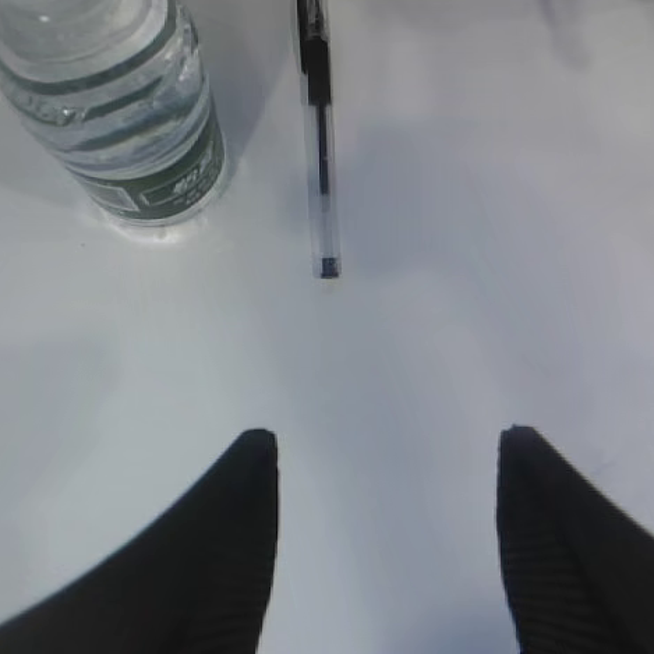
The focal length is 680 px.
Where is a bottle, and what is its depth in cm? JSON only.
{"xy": [95, 64], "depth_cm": 17.9}
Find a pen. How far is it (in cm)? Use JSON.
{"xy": [325, 232], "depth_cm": 32.0}
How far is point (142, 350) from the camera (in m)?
0.30
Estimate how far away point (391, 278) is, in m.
0.32
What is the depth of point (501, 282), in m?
0.33
